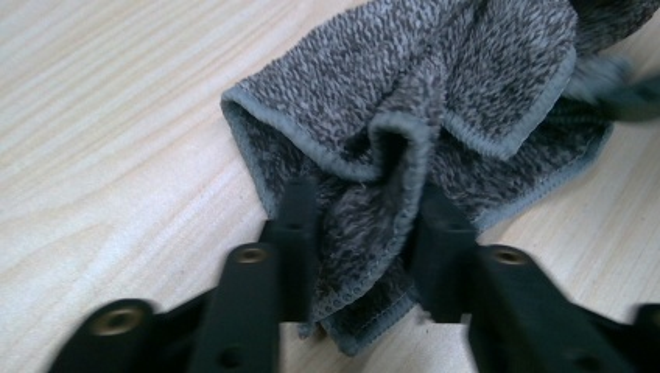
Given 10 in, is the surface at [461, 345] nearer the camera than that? Yes
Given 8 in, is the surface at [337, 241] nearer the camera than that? Yes
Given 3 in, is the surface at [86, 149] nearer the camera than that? No
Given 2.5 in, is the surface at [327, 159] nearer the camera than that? No
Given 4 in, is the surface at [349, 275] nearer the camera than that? Yes
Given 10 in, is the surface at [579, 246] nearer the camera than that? Yes
